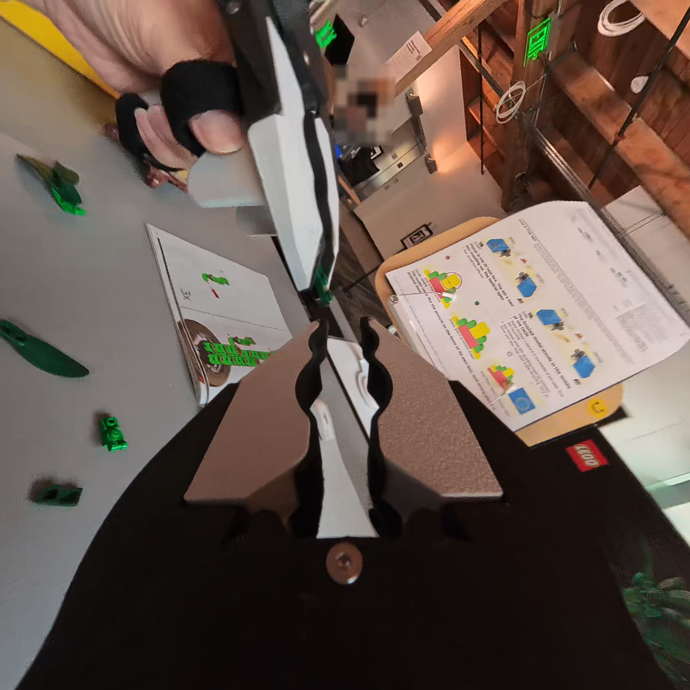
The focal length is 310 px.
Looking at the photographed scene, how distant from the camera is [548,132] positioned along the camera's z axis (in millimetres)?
4596

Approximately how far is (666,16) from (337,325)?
362.4 cm

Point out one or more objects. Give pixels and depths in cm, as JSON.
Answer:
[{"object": "printed sheet", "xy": [537, 311], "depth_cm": 43.9}, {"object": "small leaf assembly", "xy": [60, 183], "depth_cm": 23.6}, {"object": "dark green leaf", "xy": [37, 351], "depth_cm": 17.7}]

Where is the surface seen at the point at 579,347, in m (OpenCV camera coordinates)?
(0.321, 0.004, 0.417)

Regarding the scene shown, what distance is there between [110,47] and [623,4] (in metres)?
4.500

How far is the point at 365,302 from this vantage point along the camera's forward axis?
4171mm

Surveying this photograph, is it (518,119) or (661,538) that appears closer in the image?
(661,538)

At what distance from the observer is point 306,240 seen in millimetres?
131

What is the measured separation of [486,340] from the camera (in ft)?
1.444

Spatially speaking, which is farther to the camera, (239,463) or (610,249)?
(610,249)

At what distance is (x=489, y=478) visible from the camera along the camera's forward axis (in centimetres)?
6.7

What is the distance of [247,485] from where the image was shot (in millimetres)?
66

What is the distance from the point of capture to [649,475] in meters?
3.480

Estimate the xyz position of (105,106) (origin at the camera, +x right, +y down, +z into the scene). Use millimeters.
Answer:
(-271, -271, 356)

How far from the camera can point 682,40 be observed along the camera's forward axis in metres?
2.186

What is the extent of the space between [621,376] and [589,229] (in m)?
0.255

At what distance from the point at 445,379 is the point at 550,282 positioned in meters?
0.455

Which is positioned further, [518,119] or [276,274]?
[518,119]
